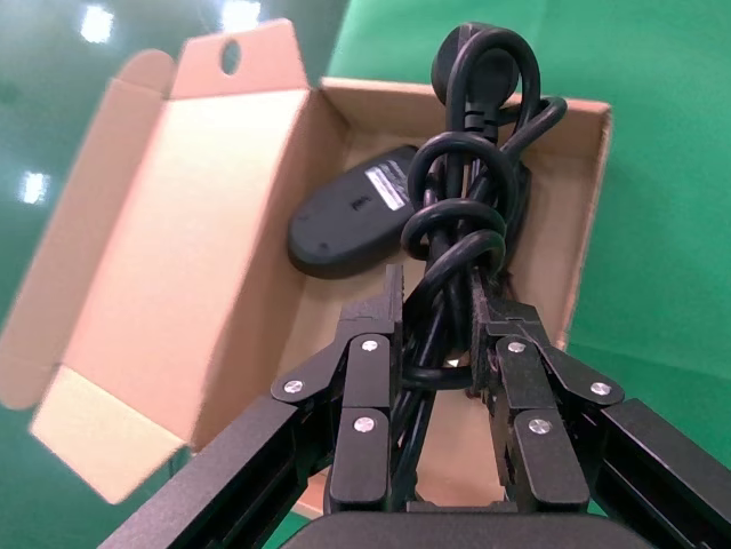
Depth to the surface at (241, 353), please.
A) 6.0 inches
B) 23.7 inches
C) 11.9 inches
C)
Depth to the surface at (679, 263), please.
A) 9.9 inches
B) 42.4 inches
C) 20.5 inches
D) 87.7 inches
A)
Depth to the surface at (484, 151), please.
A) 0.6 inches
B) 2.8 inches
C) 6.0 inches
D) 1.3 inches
C)
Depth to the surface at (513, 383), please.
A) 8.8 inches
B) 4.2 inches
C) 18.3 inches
B)
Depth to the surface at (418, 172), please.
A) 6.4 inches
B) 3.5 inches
A)
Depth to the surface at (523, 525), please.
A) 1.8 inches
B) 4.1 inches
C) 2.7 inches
C)
